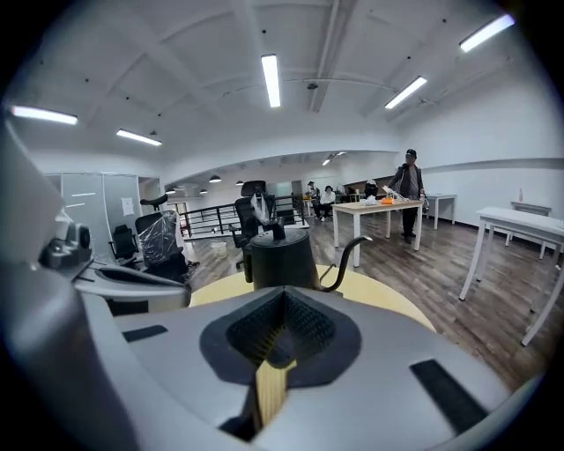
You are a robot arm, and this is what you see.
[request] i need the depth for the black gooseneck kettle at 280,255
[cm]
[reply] 19.4 centimetres
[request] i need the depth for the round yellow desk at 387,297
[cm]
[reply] 23.1 centimetres
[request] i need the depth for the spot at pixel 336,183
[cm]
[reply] 491.7 centimetres
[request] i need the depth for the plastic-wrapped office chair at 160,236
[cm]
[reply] 109.0 centimetres
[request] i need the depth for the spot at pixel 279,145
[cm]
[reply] 330.1 centimetres
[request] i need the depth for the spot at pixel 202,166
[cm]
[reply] 346.1 centimetres
